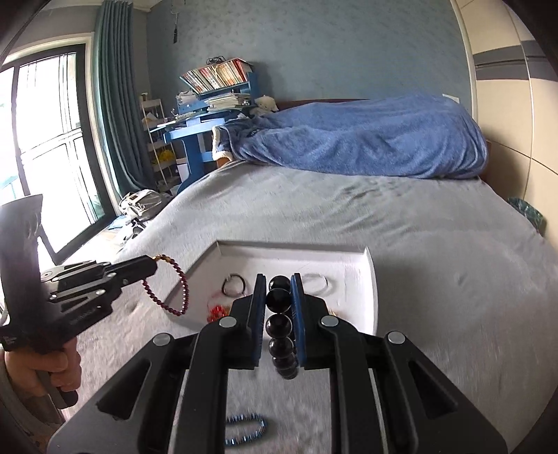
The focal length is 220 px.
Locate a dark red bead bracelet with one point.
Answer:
(167, 293)

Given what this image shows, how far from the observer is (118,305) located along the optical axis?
0.318 meters

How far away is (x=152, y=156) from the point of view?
6.153 feet

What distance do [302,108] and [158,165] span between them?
160.8 cm

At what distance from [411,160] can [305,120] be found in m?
0.631

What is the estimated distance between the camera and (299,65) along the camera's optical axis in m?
1.359

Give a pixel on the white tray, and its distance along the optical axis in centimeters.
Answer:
(371,279), 28.1 centimeters

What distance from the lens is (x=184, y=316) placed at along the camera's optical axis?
0.258 meters

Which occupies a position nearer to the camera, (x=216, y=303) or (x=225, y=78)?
(x=216, y=303)

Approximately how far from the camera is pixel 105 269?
15.1 cm

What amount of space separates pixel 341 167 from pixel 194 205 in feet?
2.066

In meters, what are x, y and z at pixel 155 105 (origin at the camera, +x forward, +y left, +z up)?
(1.729, 1.279, 1.311)

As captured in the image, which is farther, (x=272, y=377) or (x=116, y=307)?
(x=116, y=307)

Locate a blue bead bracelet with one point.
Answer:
(246, 428)

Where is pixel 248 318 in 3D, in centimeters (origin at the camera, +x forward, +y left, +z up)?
(7.7, 1.1, -3.4)

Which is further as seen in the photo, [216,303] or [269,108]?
[269,108]

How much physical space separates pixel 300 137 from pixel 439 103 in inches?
31.46

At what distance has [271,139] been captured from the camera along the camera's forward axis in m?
1.009

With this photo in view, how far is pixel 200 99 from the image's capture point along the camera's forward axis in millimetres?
1543

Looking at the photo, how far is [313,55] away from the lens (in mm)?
1279
